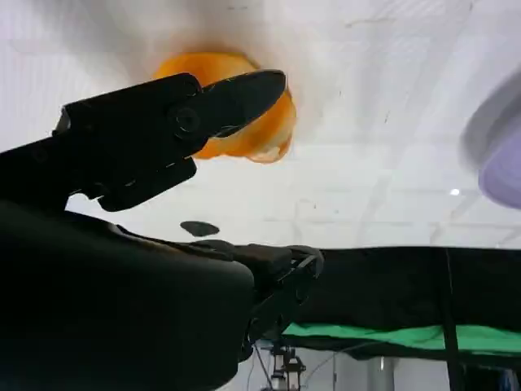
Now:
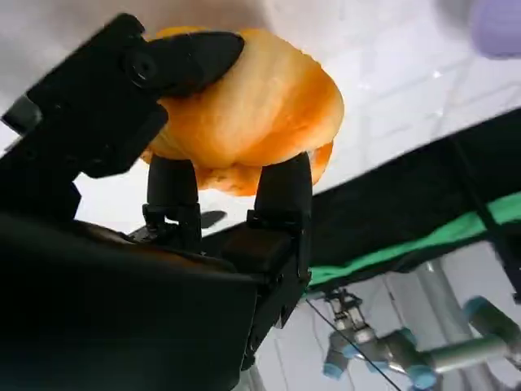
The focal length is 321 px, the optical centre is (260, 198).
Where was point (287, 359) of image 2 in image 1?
out of view
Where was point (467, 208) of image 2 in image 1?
[437, 321]
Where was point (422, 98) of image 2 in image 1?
[429, 206]
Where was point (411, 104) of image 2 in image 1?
[418, 207]
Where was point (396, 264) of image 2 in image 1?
[351, 346]
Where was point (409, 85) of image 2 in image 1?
[421, 191]
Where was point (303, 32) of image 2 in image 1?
[352, 117]
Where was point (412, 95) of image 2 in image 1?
[421, 200]
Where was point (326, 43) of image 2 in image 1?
[367, 132]
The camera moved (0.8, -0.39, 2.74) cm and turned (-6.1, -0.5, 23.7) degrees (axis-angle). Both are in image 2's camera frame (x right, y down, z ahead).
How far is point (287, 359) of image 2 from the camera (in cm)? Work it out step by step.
Match in image 1: out of view, so can't triangulate
Depth by eye ~ 149.1 cm
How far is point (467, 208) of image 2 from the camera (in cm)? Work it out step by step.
Match in image 1: (437, 321)
Lens distortion: small
With the camera's turn undone = (437, 321) rotated by (6.1, 0.5, -23.7) degrees = (464, 205)
Parallax in x = 464 - 467 = -3 px, too small to triangulate
Depth by eye ~ 72.5 cm
